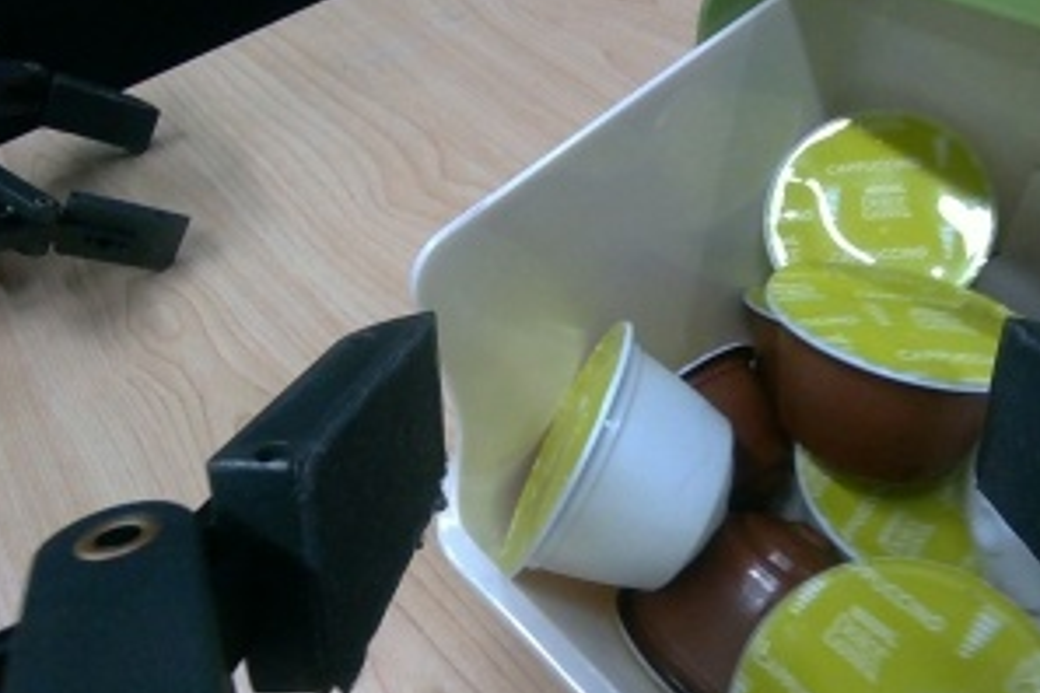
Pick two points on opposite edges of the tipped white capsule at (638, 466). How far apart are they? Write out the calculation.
Physical size ≈ 4.0 cm
Endpoints: (582, 579), (682, 378)
Size in the image = √((682 − 582)² + (579 − 378)²) = 225 px
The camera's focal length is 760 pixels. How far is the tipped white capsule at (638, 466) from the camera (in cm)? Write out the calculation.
Depth = focal length × physical size ÷ size in the image = 760 × 4.0 ÷ 225 = 13.5 cm
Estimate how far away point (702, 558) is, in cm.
14.7
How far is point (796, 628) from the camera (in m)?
0.12
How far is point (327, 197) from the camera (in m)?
0.32
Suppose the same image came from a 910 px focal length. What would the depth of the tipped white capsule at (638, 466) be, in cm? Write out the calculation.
Depth = focal length × physical size ÷ size in the image = 910 × 4.0 ÷ 225 = 16.2 cm
